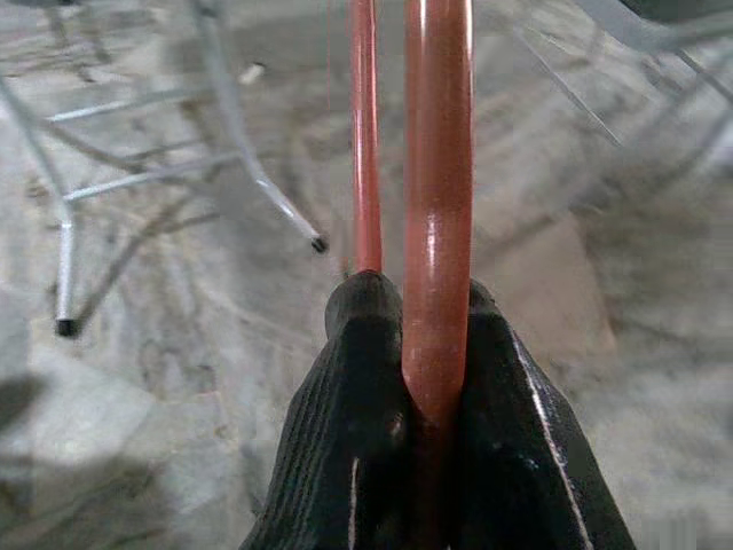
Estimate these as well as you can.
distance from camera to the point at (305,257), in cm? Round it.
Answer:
Around 94 cm.
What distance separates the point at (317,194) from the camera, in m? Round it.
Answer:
I'd say 1.01 m.
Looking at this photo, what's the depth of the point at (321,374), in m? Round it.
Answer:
0.06 m from the camera.
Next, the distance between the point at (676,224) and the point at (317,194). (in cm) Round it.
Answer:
About 78 cm, straight-line.
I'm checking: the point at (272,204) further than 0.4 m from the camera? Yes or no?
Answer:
yes
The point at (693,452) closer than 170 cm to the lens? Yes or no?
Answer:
yes
